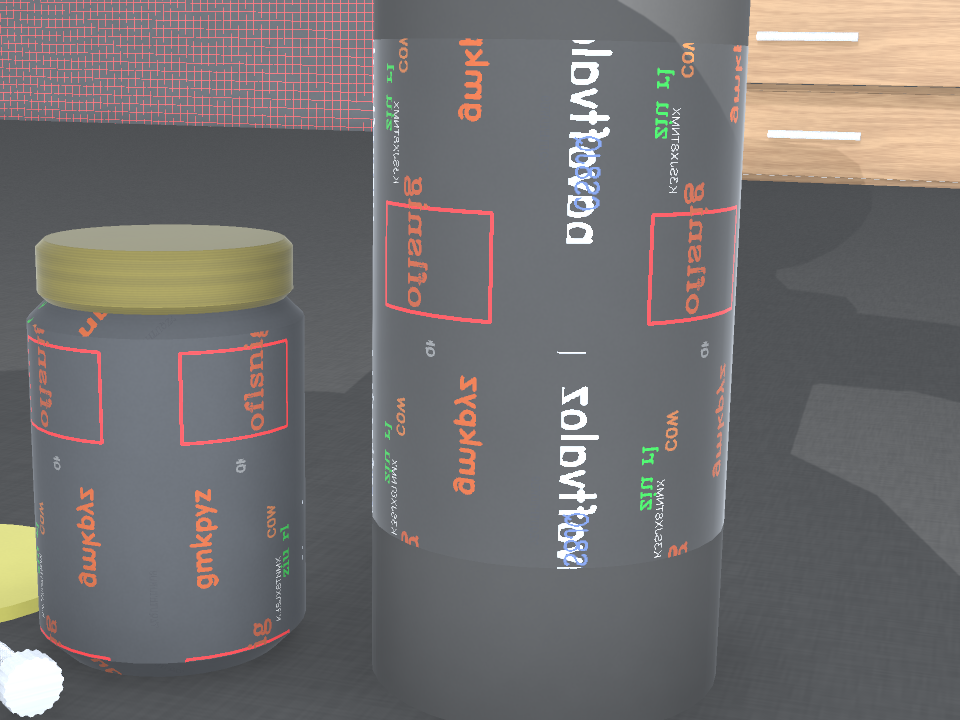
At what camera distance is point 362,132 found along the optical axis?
11.314 feet

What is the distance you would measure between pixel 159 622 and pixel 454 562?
3.01 inches

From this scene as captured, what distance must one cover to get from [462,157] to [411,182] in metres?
0.016

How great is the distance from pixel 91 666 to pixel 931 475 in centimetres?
33.3

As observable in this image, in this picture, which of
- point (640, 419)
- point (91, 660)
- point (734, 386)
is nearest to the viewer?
point (640, 419)

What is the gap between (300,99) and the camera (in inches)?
140.04

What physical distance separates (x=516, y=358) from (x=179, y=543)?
9.7 centimetres

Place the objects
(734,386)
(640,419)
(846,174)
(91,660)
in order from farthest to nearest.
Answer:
1. (846,174)
2. (734,386)
3. (91,660)
4. (640,419)

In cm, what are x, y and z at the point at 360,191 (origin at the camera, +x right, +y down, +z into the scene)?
(-14.7, -20.7, 180.0)

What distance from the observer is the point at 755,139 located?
2.084 m

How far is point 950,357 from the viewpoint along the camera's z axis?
79.7cm

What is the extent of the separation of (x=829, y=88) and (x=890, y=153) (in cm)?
12.5

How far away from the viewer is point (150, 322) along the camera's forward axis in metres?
0.343

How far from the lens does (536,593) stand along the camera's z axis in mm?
328

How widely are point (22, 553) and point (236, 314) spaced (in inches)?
5.38

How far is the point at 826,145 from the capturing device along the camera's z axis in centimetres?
205.5

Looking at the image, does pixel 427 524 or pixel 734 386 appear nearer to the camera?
pixel 427 524

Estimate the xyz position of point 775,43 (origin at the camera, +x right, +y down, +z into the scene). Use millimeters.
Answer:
(381, -408, 1894)

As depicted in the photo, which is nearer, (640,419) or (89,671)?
(640,419)

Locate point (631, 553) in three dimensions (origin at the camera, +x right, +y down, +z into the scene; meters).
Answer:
(0.034, 0.043, 0.330)

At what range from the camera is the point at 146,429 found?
0.345 metres

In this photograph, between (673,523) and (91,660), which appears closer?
(673,523)

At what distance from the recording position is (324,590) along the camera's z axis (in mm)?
425
